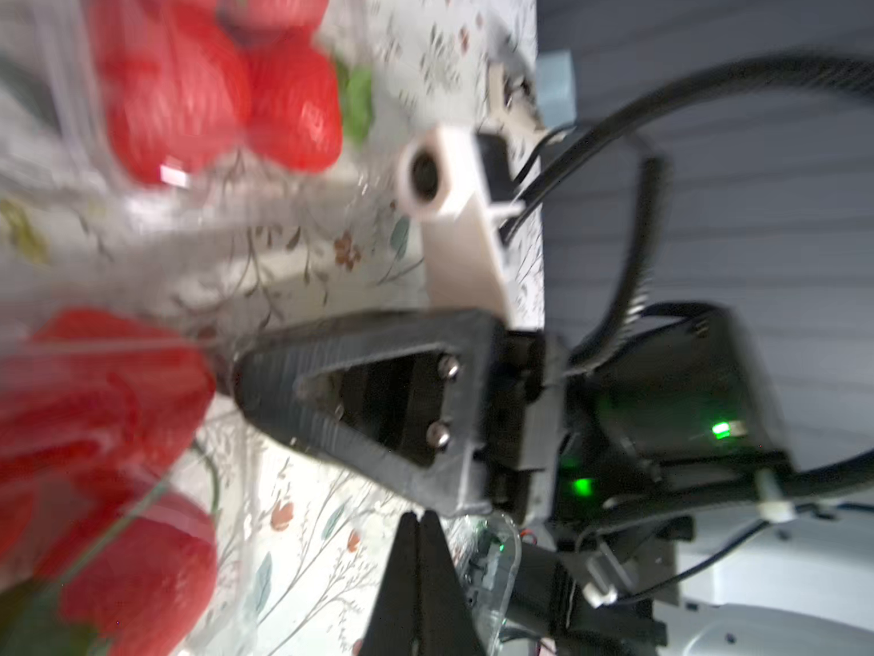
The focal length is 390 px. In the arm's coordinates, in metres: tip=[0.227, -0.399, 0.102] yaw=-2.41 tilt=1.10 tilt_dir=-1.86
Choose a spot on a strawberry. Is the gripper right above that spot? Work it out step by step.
Strawberry: pixel (297, 135)
Where the gripper would land: (215, 464)
Offset right in the image ≈ 0.000 m
Offset up in the image ≈ 0.102 m
Image right, in the arm's axes = (cos(yaw), sin(yaw)) = (cos(-2.41), sin(-2.41)) = (-0.744, -0.668)
Image up, in the arm's axes = (-sin(yaw), cos(yaw)) = (0.668, -0.744)
Move = offset right · image right + offset up · image up = 0.000 · (-0.744, -0.668) + 0.102 · (0.668, -0.744) = (0.068, -0.076) m
Goal = tip + move = (0.227, -0.399) + (0.068, -0.076) = (0.295, -0.475) m
Length of the move = √(0.068² + (-0.076)²) = 0.102 m
Lined up (within 0.02 m)? 0.102 ≥ 0.02, so no
